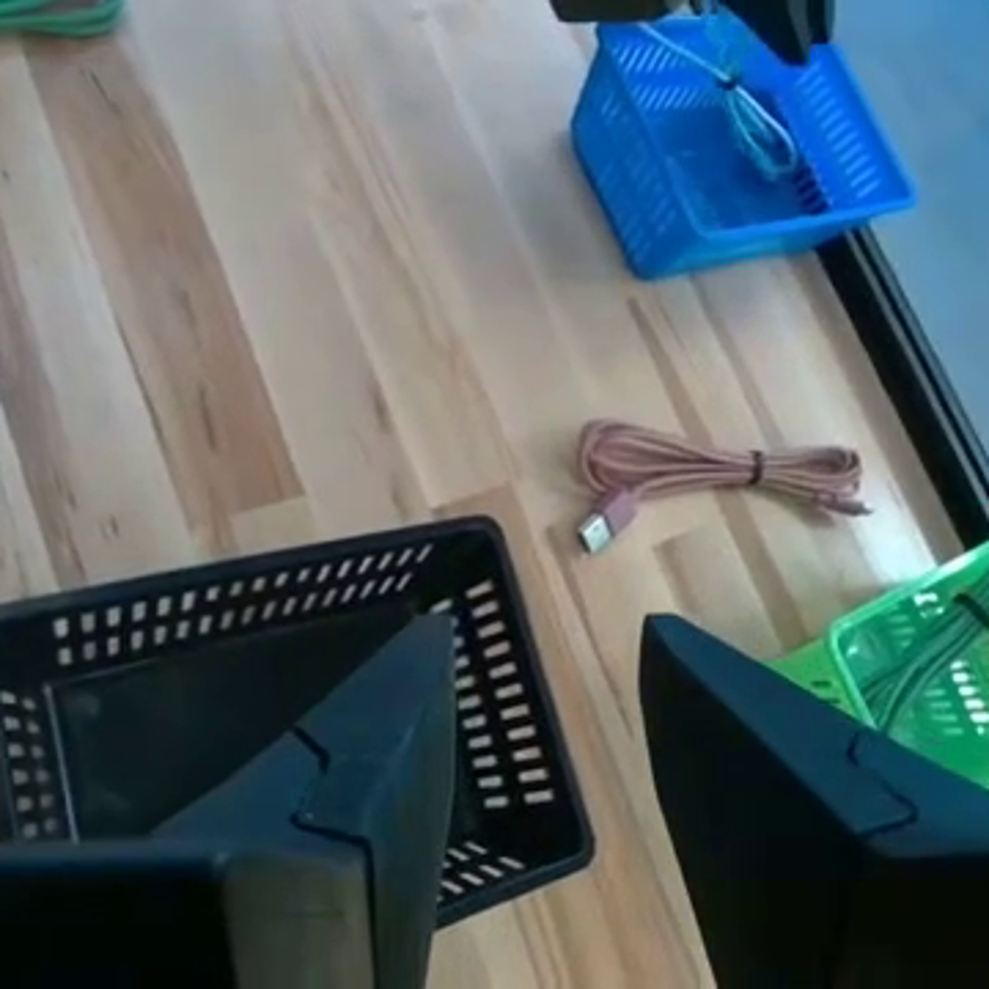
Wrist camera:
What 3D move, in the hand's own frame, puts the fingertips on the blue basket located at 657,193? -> 0.069 m right / 0.043 m up / 0.318 m forward.
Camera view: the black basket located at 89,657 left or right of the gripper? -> Left.
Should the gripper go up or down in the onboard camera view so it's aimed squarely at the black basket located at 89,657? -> Down.
